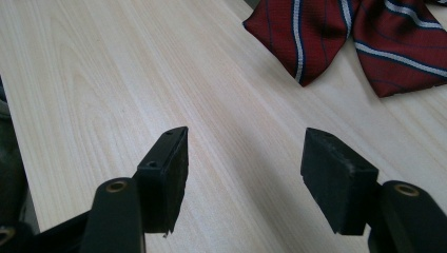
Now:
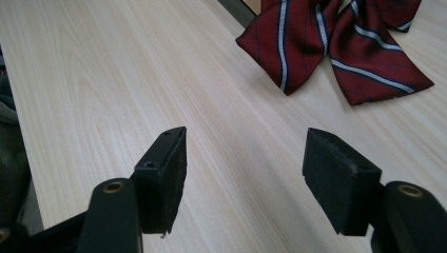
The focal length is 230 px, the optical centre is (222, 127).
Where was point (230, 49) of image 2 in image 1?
[236, 33]
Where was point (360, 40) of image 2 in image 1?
[390, 18]
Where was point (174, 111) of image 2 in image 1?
[175, 106]
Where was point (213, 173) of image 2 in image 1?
[220, 176]
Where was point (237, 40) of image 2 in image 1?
[245, 23]
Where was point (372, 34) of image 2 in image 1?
[407, 10]
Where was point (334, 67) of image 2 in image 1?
[359, 52]
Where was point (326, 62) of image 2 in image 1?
[349, 46]
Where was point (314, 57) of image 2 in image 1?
[335, 41]
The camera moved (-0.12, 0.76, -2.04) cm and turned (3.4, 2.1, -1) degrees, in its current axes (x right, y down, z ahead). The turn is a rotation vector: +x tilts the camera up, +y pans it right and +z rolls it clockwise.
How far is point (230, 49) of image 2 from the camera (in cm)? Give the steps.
In image 1: (236, 33)
Lens distortion: small
Without the rotation = (236, 33) rotated by (-3.4, -2.1, 1) degrees = (229, 49)
Shift in x = 229 - 230 = -1 px, too small to triangulate
Depth ~ 20.7 cm
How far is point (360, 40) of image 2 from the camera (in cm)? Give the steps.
In image 1: (390, 18)
Lens distortion: small
Without the rotation = (390, 18) rotated by (-3.4, -2.1, 1) degrees = (375, 39)
Shift in x = 375 - 360 = 15 px
Pixels from centre = 375 - 222 = 153 px
Depth = (focal length * move right - pixels from centre * move ahead) / shift = (230 * (-0.12) - 153 * (-2.04)) / 15 = (-27.6 - (-312.12)) / 15 = 284.52 / 15 = 19.0 cm
